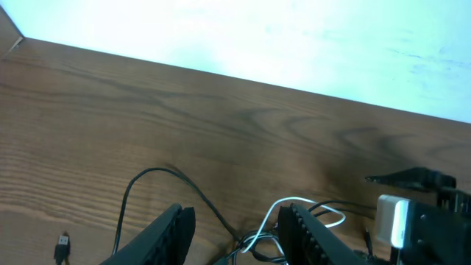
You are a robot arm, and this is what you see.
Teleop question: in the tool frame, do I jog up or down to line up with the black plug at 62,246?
down
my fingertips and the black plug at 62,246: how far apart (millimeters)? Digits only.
365
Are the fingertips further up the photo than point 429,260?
yes
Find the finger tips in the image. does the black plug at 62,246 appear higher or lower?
lower
